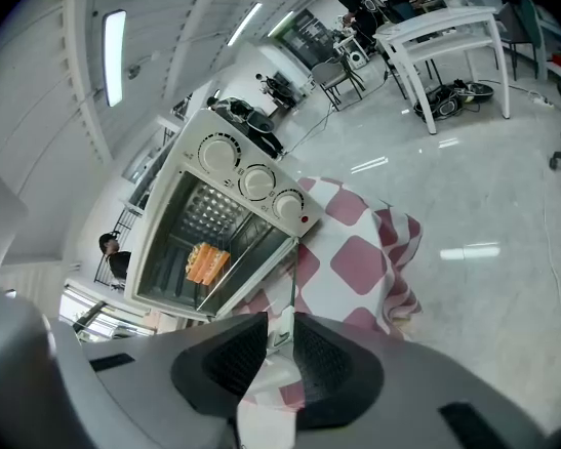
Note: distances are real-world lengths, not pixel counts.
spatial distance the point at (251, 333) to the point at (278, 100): 614.6 cm.
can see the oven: True.
